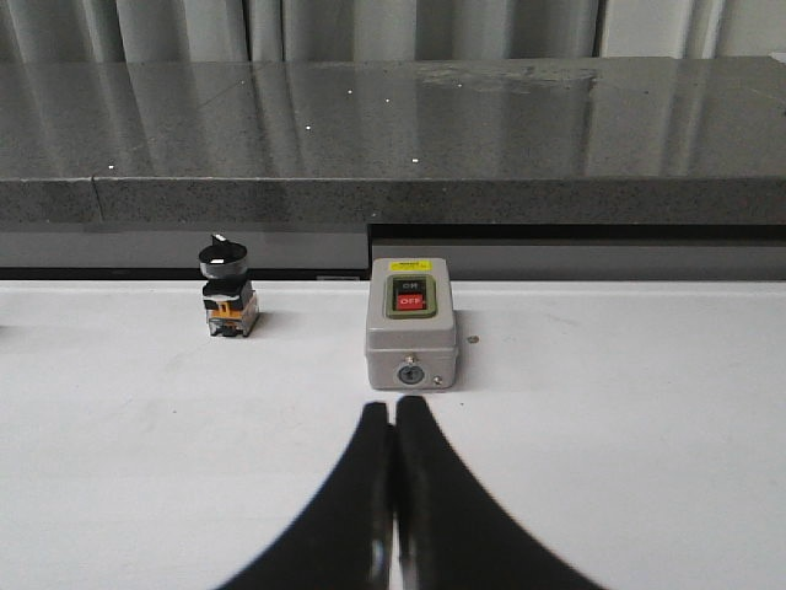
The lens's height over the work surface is 25 cm.
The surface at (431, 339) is 4 cm above the work surface.
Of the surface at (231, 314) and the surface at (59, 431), the surface at (231, 314) is higher.
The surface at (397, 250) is 3 cm above the work surface.
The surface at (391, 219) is 6 cm above the work surface.
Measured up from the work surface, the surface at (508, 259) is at 2 cm.
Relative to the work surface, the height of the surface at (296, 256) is 2 cm.
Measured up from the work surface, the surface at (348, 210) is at 7 cm.
